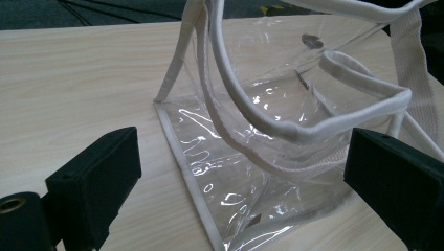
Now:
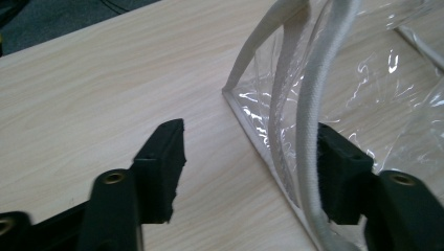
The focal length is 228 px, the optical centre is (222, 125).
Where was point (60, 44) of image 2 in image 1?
[72, 33]
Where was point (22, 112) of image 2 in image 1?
[21, 81]
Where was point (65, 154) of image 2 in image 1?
[64, 126]
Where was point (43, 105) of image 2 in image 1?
[46, 79]
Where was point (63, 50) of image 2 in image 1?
[74, 38]
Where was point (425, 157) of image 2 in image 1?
hidden
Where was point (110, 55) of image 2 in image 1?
[121, 52]
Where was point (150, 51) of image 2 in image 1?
[158, 57]
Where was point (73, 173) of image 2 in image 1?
[71, 144]
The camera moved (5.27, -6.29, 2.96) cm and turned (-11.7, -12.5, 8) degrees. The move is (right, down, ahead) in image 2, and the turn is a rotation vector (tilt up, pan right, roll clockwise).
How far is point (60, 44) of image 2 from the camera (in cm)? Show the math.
Match in image 1: (72, 33)
Lens distortion: small
Without the rotation = (72, 33) rotated by (11.7, 12.5, -8) degrees = (111, 8)
Shift in x = 111 − 60 = 51 px
Pixels from centre = 111 − 222 = -111 px
Depth = (focal length × move right − pixels from centre × move ahead) / shift = (228 × 5.27 − (-111) × 2.96) / 51 = (1201.56 − (-328.56)) / 51 = 1530.12 / 51 = 30.0 cm
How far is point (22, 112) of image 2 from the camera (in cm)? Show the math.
Match in image 1: (21, 81)
Lens distortion: small
Without the rotation = (21, 81) rotated by (11.7, 12.5, -8) degrees = (83, 64)
Shift in x = 83 − 22 = 61 px
Pixels from centre = 83 − 222 = -139 px
Depth = (focal length × move right − pixels from centre × move ahead) / shift = (228 × 5.27 − (-139) × 2.96) / 61 = (1201.56 − (-411.44)) / 61 = 1613 / 61 = 26.4 cm
